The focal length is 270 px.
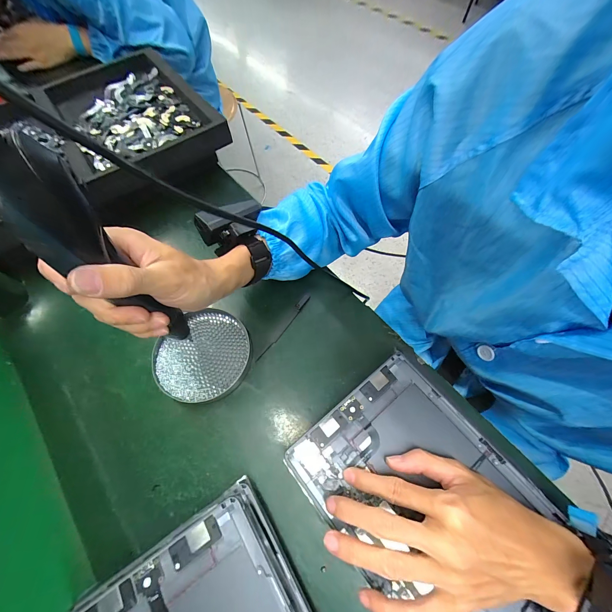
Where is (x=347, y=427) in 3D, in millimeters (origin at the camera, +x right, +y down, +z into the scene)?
(43, 126, 283)

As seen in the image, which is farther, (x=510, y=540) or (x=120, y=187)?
(x=120, y=187)

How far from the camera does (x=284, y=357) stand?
0.344 meters

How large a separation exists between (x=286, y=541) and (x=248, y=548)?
0.191 ft

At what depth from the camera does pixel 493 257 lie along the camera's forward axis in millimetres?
245

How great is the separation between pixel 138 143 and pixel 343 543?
572mm

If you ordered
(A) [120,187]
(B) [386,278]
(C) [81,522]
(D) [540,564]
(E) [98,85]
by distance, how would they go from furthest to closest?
(B) [386,278]
(E) [98,85]
(A) [120,187]
(C) [81,522]
(D) [540,564]

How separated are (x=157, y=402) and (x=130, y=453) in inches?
2.18

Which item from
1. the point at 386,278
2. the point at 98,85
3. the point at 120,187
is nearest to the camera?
the point at 120,187

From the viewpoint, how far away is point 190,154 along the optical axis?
0.431 meters

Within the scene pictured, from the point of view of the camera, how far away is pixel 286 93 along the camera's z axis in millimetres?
1908

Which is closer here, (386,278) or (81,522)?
(81,522)

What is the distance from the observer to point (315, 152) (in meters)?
1.732

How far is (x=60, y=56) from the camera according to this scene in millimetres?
634

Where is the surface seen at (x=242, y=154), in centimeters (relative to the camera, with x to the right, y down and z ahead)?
(-33.6, -80.2, 144.2)

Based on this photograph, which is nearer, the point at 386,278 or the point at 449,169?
the point at 449,169

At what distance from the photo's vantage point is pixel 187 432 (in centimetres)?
30.5

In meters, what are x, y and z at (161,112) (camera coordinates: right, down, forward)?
(-0.244, -0.327, 0.461)

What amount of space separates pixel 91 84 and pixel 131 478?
24.90 inches

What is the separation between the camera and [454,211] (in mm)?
254

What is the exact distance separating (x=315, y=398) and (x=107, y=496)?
0.235m

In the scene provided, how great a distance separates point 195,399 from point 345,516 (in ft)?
0.629

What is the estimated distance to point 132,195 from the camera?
40.5 cm
